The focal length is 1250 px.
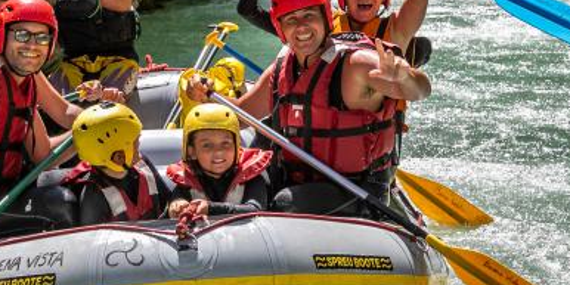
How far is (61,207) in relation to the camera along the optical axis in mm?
5020

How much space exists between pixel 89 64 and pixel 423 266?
2386 millimetres

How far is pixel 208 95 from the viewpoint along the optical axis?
18.6 ft

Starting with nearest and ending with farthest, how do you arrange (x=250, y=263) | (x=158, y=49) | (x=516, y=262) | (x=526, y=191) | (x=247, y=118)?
1. (x=250, y=263)
2. (x=247, y=118)
3. (x=516, y=262)
4. (x=526, y=191)
5. (x=158, y=49)

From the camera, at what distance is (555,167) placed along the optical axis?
323 inches

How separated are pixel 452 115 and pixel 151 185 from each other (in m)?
4.65

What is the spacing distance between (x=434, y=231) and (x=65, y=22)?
2.32m

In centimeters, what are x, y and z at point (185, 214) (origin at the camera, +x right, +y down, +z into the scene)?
(-38, 28, 477)

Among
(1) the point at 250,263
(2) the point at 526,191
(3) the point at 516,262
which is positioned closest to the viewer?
(1) the point at 250,263

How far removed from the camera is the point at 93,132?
488cm

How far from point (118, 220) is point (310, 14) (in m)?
1.14

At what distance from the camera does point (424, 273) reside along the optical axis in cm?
503

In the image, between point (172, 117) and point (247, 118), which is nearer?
point (247, 118)

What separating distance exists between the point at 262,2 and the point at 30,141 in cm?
802

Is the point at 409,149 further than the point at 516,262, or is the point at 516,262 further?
the point at 409,149

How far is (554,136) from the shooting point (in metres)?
8.90

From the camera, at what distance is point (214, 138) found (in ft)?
16.5

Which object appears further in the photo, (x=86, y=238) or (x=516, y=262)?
(x=516, y=262)

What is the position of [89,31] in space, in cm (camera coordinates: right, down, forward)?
(-103, -58, 655)

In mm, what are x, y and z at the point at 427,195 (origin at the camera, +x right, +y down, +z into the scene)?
(741, 276, 6601)

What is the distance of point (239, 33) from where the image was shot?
38.3 feet

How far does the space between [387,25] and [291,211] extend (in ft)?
3.97

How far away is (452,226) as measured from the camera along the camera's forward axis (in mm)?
6722
